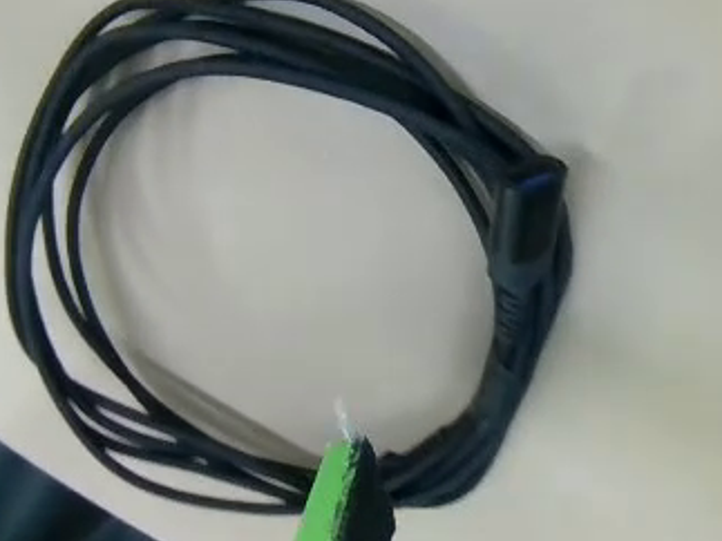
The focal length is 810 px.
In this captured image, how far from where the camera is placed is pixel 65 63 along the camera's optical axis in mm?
209

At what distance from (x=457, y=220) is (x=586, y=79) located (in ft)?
0.173

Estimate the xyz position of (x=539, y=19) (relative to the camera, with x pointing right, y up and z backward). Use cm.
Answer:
(4.2, 6.1, -18.8)

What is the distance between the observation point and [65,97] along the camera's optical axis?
8.30 inches

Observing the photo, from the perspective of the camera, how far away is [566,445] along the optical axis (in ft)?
0.813

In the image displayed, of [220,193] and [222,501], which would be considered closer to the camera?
[220,193]

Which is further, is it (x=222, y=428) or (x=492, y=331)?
(x=222, y=428)

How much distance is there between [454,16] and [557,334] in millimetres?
95

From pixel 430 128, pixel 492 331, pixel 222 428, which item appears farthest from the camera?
pixel 222 428

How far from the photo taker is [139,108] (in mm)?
228

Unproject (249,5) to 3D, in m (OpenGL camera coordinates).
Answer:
(-0.031, 0.069, -0.204)

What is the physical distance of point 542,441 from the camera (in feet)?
0.819

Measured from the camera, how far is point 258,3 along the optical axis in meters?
0.205

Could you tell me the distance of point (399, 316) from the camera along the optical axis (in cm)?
24.0

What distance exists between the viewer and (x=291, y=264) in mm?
240

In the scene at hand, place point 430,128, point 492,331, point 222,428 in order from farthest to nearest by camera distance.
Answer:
point 222,428 → point 492,331 → point 430,128

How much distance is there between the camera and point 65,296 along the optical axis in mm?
257

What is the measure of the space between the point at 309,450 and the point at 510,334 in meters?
0.094

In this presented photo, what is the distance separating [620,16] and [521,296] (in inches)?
2.96

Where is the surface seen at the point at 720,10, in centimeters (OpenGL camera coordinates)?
(8.5, 6.3, -17.4)

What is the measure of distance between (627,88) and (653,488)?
5.32 inches

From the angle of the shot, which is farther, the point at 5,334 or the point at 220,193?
the point at 5,334

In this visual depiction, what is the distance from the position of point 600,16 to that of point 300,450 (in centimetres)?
17.3
